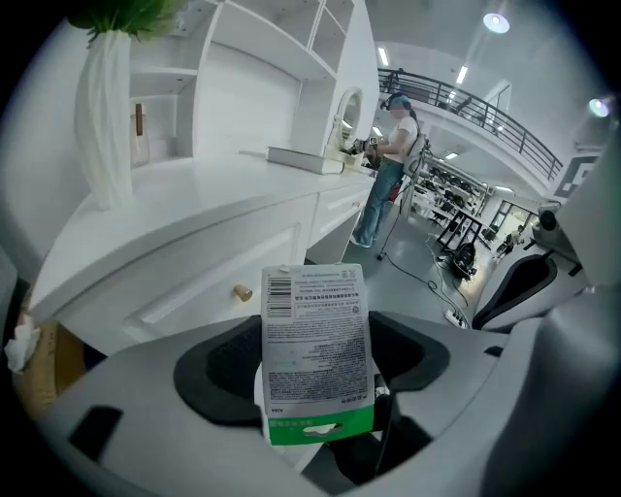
range to the point at (x=226, y=309):
0.207 m
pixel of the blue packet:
not in the image
3D distance between the point at (x=304, y=215) and the point at (x=359, y=256):
1.309 m
distant one of the small flat packet, the point at (x=271, y=232):
the point at (x=271, y=232)
